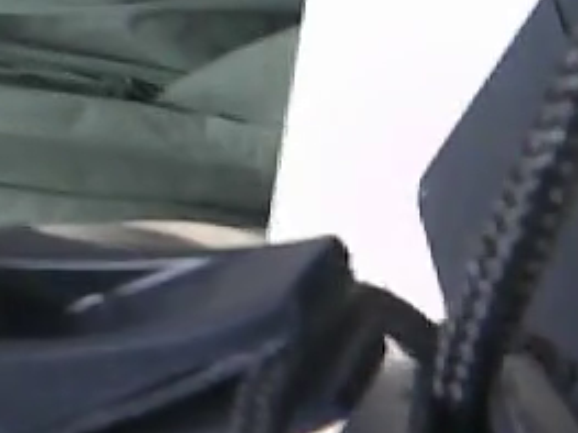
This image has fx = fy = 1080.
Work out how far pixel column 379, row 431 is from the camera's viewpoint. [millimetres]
97
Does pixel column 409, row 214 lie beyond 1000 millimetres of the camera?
nope
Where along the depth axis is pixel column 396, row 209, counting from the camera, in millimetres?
516
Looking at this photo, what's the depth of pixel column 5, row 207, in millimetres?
1051
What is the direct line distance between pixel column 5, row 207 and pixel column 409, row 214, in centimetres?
63.6
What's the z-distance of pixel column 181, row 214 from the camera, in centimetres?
103.9
